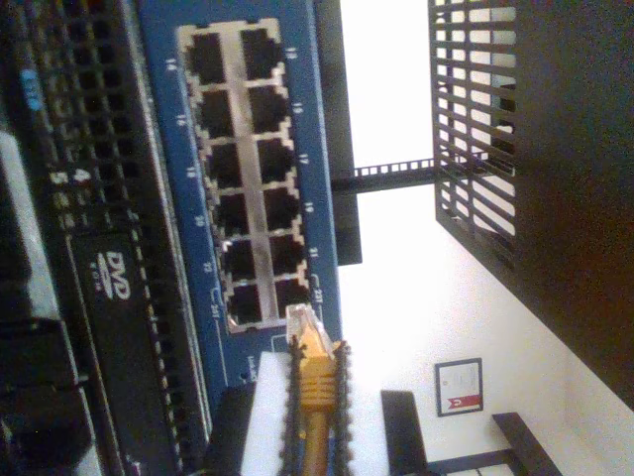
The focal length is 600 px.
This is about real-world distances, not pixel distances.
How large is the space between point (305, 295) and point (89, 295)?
5.9 centimetres

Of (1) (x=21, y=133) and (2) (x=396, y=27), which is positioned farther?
(2) (x=396, y=27)

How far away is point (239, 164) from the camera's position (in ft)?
0.541

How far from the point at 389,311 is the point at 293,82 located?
2433mm

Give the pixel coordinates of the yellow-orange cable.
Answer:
(315, 396)

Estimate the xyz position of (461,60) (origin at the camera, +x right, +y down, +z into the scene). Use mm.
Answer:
(113, -144, 500)

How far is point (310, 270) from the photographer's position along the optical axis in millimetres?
177

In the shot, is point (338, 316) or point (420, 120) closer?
point (338, 316)

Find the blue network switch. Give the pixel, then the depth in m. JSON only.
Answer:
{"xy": [167, 119], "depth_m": 0.158}

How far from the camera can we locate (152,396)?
170 millimetres

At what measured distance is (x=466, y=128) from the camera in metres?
0.506

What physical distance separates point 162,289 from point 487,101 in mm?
350

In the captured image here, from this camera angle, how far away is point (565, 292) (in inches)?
14.26

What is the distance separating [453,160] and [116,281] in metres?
0.445

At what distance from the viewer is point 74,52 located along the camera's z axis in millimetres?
143

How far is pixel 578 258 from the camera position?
341 millimetres

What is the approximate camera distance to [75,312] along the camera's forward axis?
0.160 meters

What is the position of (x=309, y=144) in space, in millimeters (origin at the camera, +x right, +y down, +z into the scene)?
(-4, -25, 165)

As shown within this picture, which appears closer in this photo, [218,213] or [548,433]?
[218,213]
